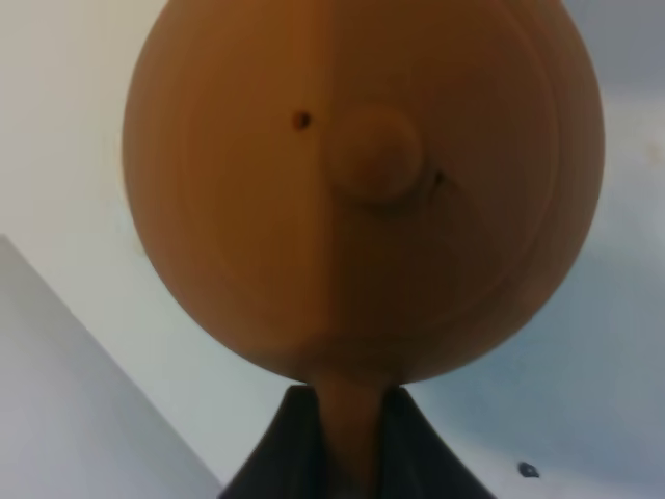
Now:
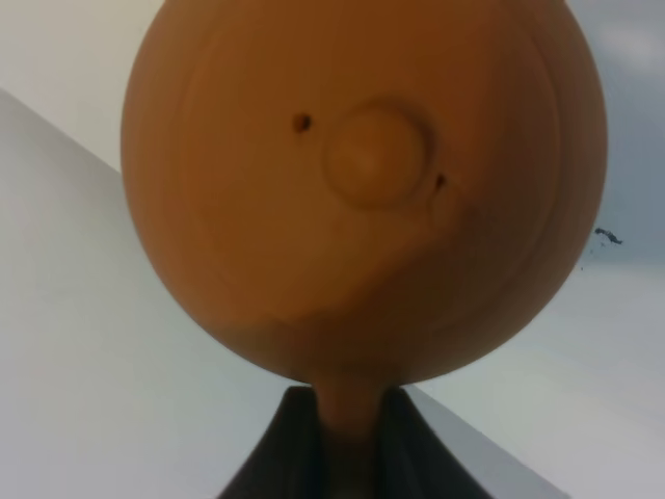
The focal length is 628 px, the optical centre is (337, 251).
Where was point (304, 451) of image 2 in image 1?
on the gripper
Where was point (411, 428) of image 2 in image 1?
on the gripper
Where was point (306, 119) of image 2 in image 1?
moved
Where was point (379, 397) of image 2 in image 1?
on the gripper
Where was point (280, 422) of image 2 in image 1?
on the gripper
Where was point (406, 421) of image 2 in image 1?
on the gripper
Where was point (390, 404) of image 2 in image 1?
on the gripper
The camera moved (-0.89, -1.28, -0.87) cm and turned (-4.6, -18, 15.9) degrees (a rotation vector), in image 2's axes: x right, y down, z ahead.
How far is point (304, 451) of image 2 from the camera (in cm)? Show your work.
Same point in image 1: it moves with the camera, so can't triangulate
Depth ≈ 9.3 cm
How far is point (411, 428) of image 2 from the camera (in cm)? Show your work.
Same point in image 1: it moves with the camera, so can't triangulate
Depth ≈ 10.0 cm
